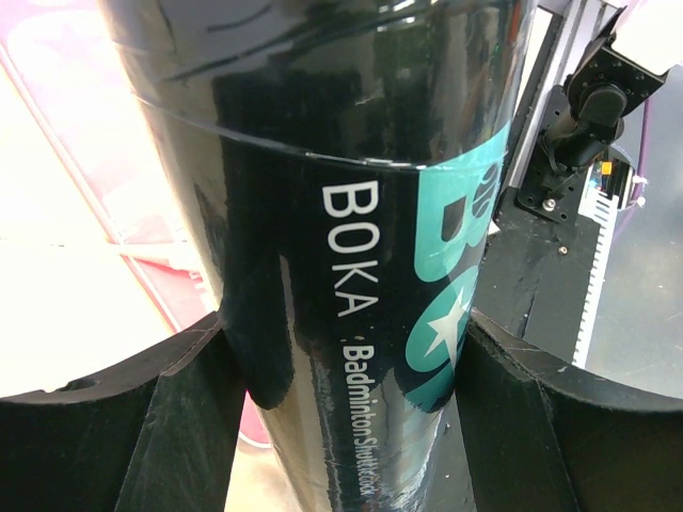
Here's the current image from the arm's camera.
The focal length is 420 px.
(1) Of the surface at 57,74 and the surface at 314,374, which has the smaller depth? Use a full sentence.
Solution: Of the surface at 57,74 and the surface at 314,374, the one in front from the camera's view is the surface at 314,374.
(2) Of the surface at 538,357 and the surface at 285,458, which has the smaller depth? Use a full sentence.
Solution: Of the surface at 538,357 and the surface at 285,458, the one in front from the camera's view is the surface at 538,357.
(3) Of the surface at 125,15 and the surface at 416,282, which has the smaller depth? Use a full sentence.
Solution: Of the surface at 125,15 and the surface at 416,282, the one in front from the camera's view is the surface at 125,15.
